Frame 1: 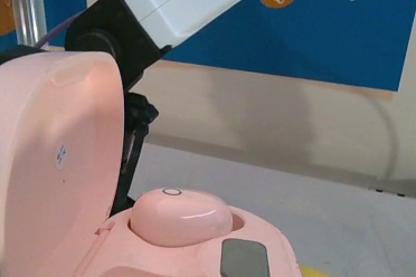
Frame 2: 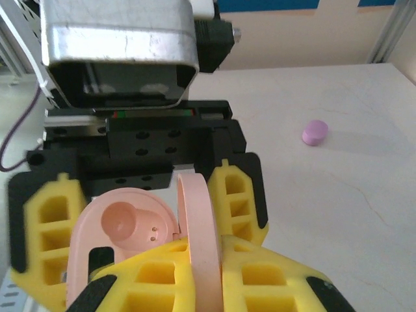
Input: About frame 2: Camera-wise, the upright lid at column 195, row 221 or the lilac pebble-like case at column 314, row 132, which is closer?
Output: the upright lid
